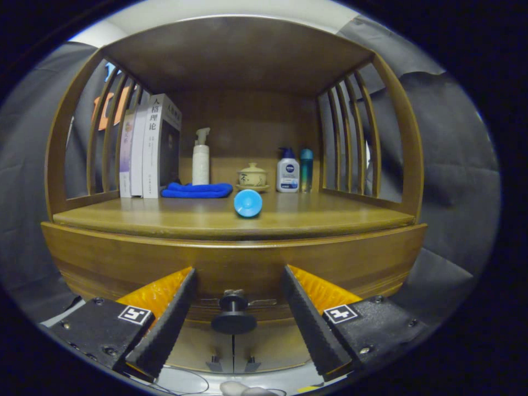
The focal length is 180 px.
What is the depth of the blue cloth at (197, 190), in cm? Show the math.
True size ≈ 14.6 cm
Opposite edges: (163, 190), (231, 190)
Size in the image = 231 - 163 = 68 px
Depth = focal length * true size / size in the image = 180 * 14.6 / 68 = 38.6 cm
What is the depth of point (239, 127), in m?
0.463
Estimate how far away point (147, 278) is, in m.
0.137
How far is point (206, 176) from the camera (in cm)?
44.4
